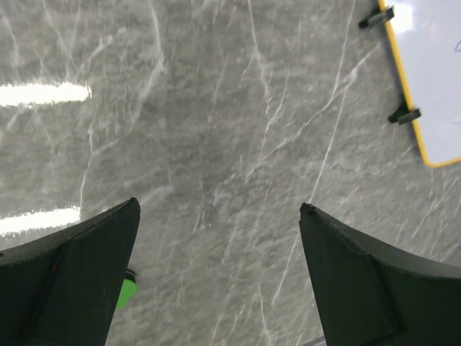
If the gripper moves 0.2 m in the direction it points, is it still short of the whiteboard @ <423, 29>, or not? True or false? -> true
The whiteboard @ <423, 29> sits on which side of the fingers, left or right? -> right
